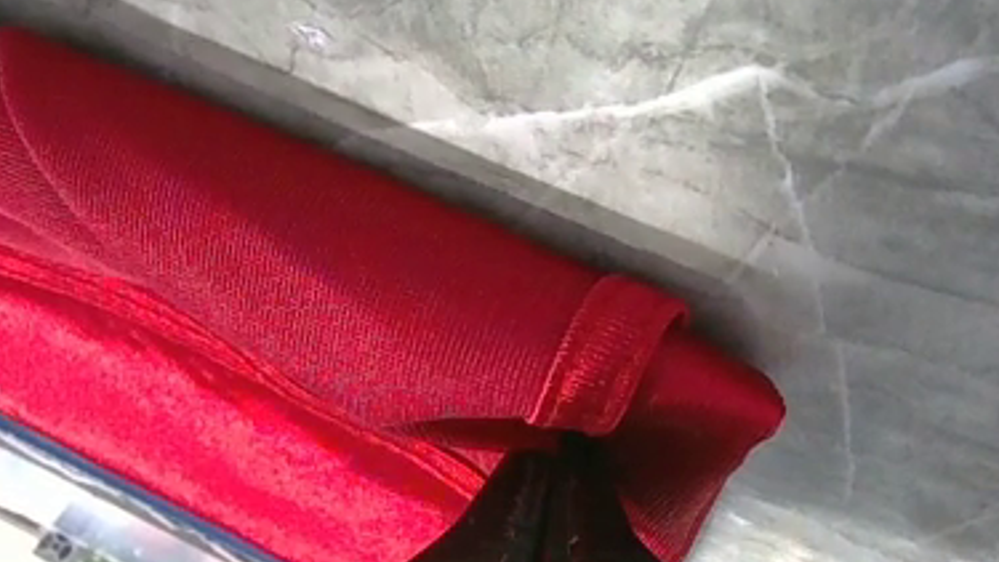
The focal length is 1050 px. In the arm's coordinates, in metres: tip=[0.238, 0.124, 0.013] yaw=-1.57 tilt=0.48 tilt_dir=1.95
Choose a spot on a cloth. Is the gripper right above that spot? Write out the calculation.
Cloth: pixel (291, 342)
Going straight down, the gripper lands at: (571, 434)
Error right in the picture ≈ -0.024 m
Error up in the picture ≈ 0.038 m
Picture right, in the arm's axes = (cos(yaw), sin(yaw)) = (cos(-1.57), sin(-1.57)) = (0.001, -1.000)
Picture up, in the arm's axes = (-sin(yaw), cos(yaw)) = (1.000, 0.001)
Move = error right × picture right + error up × picture up = -0.024 × (0.001, -1.000) + 0.038 × (1.000, 0.001) = (0.038, 0.024) m
Goal = tip + move = (0.238, 0.124) + (0.038, 0.024) = (0.276, 0.148) m
Length of the move = √(0.038² + 0.024²) = 0.045 m
Lined up (within 0.02 m)? 0.045 ≥ 0.02, so no
